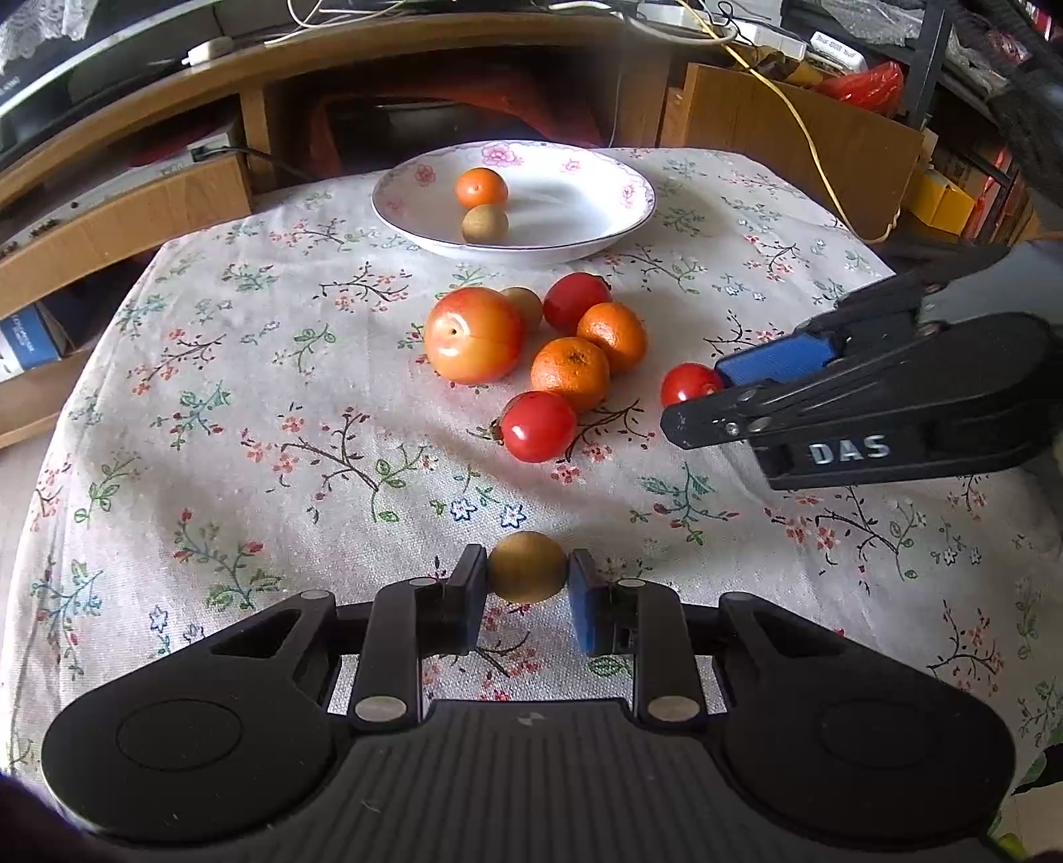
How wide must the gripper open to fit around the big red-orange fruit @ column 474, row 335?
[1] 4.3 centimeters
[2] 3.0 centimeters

1

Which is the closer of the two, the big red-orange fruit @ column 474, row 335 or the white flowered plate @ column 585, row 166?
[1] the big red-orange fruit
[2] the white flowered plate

1

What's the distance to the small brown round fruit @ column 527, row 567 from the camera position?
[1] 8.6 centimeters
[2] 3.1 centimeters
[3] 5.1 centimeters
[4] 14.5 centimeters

4

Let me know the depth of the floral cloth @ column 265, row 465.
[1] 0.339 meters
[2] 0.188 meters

2

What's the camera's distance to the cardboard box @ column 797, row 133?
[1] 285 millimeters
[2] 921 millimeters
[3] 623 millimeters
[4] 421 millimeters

4

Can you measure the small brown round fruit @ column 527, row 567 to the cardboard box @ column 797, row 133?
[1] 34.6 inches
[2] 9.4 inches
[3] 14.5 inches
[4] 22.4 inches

4

